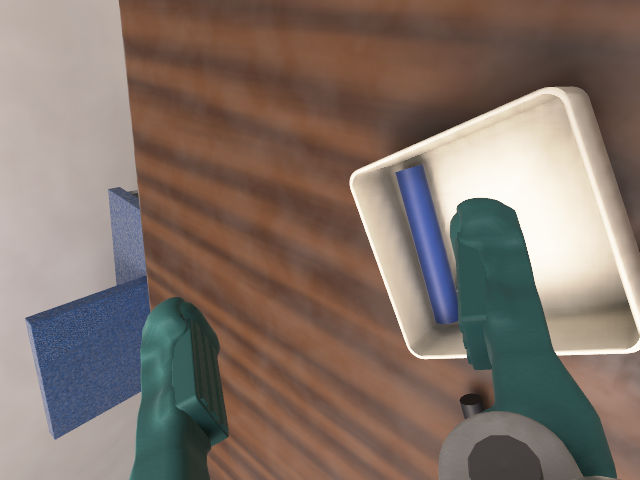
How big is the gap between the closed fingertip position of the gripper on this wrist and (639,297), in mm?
166

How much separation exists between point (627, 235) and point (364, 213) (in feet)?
0.462

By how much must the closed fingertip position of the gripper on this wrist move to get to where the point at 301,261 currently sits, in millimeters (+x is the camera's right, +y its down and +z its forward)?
(-19, 9, 279)

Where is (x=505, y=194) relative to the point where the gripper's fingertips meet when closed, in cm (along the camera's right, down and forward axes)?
(11.4, -4.0, 14.0)

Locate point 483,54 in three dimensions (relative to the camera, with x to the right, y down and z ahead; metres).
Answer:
(0.098, -0.111, 0.252)

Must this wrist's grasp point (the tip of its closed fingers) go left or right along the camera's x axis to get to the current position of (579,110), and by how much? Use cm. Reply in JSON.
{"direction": "right", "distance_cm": 11.9}

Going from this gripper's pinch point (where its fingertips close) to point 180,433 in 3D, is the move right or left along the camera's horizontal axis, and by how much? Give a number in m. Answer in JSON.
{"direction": "left", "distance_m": 0.030}

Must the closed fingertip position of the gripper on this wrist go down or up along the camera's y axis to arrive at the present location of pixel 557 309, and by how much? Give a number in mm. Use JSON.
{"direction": "down", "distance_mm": 32}

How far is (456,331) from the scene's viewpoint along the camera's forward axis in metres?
0.292

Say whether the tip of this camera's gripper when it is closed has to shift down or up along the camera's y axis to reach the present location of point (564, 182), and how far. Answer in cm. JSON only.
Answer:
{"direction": "up", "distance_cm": 4.4}

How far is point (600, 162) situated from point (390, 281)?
0.133 m

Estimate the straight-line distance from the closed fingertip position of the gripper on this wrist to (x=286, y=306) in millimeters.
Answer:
319

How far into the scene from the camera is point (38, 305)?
149.6 cm

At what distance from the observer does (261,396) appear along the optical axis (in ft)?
1.674

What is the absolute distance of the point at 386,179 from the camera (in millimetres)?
301

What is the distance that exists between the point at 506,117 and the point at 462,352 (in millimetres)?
142

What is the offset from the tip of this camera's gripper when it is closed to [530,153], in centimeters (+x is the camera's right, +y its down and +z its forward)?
(12.2, -6.2, 12.4)

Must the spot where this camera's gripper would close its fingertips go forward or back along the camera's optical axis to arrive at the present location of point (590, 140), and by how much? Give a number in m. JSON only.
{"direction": "forward", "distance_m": 0.075}

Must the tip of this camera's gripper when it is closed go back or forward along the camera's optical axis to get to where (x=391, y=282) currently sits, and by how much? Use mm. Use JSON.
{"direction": "forward", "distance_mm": 156}

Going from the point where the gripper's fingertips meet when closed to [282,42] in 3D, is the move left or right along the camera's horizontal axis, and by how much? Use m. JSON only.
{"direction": "left", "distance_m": 0.032}
